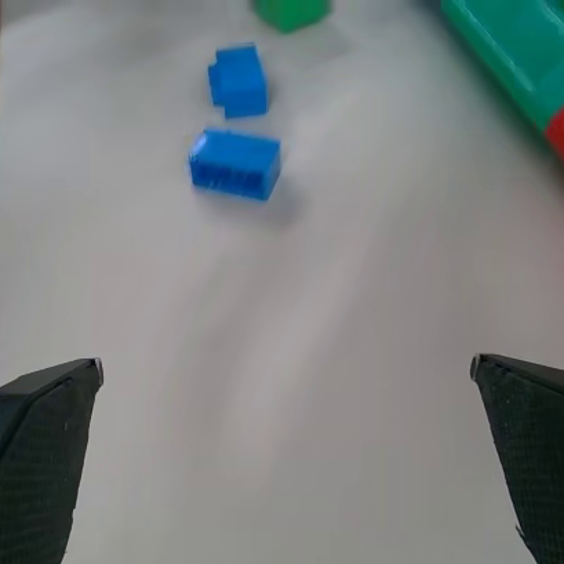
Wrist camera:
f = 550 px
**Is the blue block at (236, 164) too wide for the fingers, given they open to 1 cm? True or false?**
True

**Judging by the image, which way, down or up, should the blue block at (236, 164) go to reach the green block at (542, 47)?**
Up

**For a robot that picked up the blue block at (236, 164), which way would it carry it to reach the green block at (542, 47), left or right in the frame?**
Right

